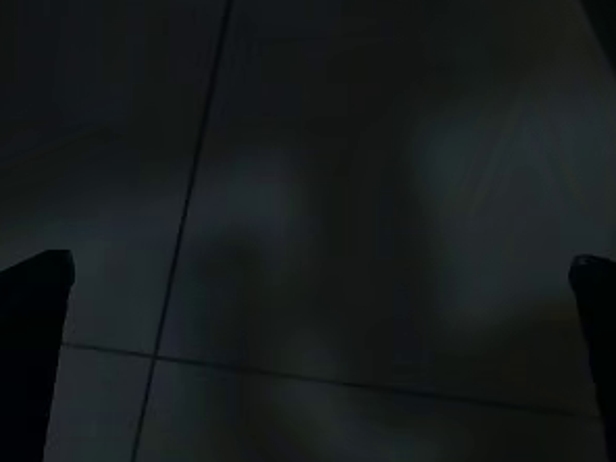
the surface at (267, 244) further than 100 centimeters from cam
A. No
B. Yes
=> A
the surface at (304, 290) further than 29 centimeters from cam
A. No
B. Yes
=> B
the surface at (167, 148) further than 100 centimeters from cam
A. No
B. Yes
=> A
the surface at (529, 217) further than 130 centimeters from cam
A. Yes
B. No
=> B
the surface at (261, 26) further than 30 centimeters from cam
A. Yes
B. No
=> A
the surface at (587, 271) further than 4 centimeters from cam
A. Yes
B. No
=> A
